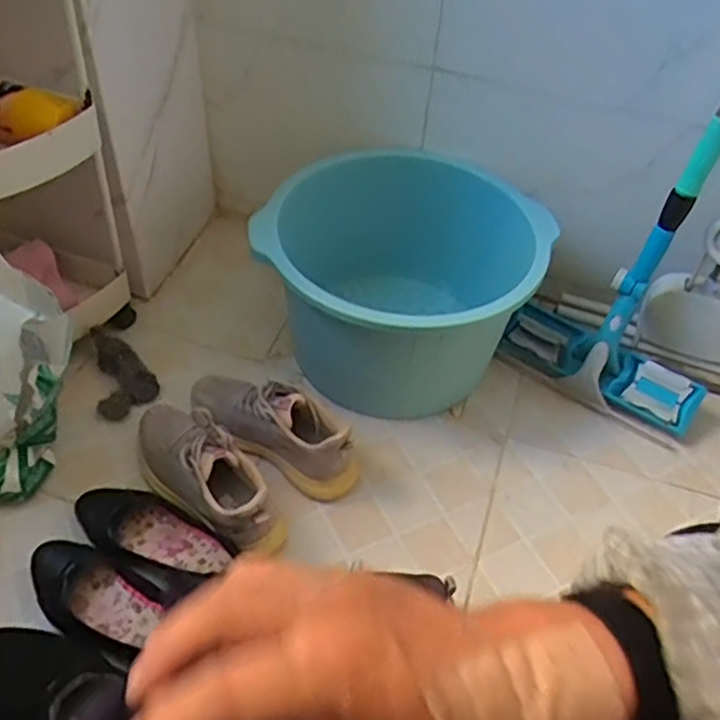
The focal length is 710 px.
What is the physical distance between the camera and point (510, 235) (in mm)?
953

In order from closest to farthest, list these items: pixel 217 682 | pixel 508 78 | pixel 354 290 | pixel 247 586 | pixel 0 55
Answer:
pixel 217 682 < pixel 247 586 < pixel 0 55 < pixel 508 78 < pixel 354 290

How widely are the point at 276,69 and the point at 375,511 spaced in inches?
26.50

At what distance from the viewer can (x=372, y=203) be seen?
1.070 m

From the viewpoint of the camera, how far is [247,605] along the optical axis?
10.76 inches

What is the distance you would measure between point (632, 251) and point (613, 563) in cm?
75.5

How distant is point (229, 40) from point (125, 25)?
8.61 inches

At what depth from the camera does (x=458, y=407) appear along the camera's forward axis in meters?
1.012

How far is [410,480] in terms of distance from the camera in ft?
3.023

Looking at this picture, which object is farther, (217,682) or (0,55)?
(0,55)

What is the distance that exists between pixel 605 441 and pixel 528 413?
0.365 feet

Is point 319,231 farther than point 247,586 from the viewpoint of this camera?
Yes

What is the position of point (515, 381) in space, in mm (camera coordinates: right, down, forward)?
(229, 31, 1045)

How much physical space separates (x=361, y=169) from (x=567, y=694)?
0.877 metres

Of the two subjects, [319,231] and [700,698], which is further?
[319,231]

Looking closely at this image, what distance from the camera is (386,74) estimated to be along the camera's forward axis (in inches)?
39.82

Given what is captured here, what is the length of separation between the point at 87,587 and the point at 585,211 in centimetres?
81.6

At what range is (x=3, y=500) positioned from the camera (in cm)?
84.5

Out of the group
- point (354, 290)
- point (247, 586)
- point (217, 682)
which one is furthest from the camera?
point (354, 290)

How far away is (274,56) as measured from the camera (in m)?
1.058

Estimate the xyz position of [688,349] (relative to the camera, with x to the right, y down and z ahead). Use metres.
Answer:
(0.502, -0.016, 1.084)

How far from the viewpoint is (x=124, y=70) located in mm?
868

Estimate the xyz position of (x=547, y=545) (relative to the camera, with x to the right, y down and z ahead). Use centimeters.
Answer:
(22.9, 22.7, 86.7)
